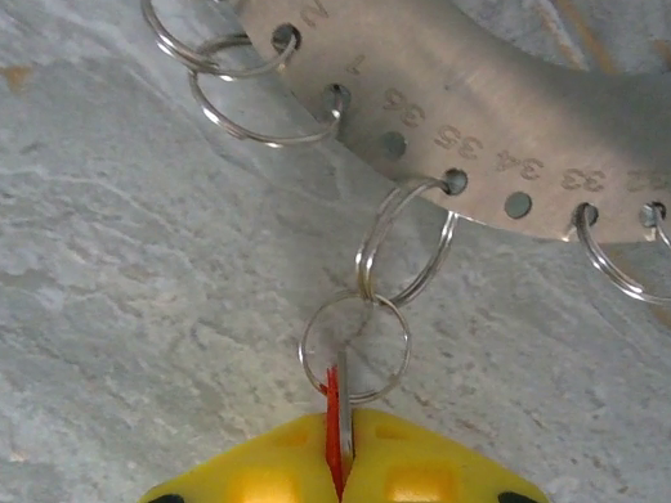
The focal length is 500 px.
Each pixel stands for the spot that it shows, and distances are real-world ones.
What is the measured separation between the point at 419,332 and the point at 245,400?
3.6cm

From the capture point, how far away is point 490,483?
6.6cm

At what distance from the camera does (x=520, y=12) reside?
0.267 ft

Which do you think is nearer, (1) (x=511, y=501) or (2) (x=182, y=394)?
(1) (x=511, y=501)

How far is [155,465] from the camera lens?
3.94 inches

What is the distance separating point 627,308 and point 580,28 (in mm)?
51

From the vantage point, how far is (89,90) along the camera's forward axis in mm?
82

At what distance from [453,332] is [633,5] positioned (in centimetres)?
6.3

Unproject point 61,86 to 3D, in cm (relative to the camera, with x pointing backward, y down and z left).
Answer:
(-8.2, -2.7, 4.5)

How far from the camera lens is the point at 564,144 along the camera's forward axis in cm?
8.1

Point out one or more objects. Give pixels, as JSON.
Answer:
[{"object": "keyring", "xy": [444, 242]}]

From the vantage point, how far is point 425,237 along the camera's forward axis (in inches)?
3.55

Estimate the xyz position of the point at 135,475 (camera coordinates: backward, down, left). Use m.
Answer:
(-0.101, 0.045, 0.040)

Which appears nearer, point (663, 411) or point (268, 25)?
point (268, 25)

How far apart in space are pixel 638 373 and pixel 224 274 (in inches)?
3.24

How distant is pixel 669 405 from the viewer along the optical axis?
0.329 feet

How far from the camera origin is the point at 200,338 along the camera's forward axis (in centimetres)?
9.4
